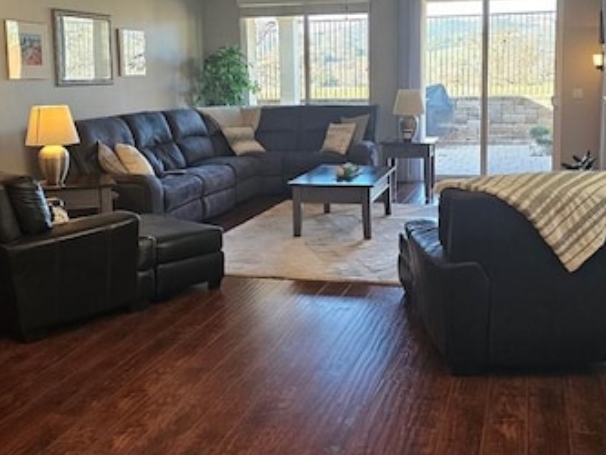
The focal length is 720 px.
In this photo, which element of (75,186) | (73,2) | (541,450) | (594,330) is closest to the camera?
(541,450)

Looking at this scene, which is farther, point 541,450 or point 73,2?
point 73,2

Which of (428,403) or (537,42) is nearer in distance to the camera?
(428,403)

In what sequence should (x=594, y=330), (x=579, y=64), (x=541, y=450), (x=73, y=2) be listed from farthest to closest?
(x=579, y=64) > (x=73, y=2) > (x=594, y=330) > (x=541, y=450)

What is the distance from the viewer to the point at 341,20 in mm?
8787

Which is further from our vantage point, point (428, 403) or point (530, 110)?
point (530, 110)

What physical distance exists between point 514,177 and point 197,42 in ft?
22.2

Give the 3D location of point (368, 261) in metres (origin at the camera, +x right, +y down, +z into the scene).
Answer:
(0.47, 0.23, 5.18)

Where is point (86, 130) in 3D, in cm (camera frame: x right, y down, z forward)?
(-188, -85, 625)

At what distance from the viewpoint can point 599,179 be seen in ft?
10.1

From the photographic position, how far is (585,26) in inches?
311

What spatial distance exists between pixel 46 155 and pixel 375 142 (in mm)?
3878

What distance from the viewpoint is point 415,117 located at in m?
8.03

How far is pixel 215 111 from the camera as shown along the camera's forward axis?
842 centimetres

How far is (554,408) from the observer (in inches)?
118

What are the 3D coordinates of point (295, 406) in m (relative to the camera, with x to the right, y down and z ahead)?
(-0.03, 0.73, 3.07)

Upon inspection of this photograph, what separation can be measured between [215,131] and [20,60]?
273 centimetres

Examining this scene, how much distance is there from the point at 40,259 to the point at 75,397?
86 centimetres

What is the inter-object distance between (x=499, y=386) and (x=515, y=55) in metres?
5.98

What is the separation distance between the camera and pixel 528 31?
8190mm

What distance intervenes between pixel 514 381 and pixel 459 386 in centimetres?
25

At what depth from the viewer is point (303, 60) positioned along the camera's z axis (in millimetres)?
9081

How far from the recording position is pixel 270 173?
7.96m
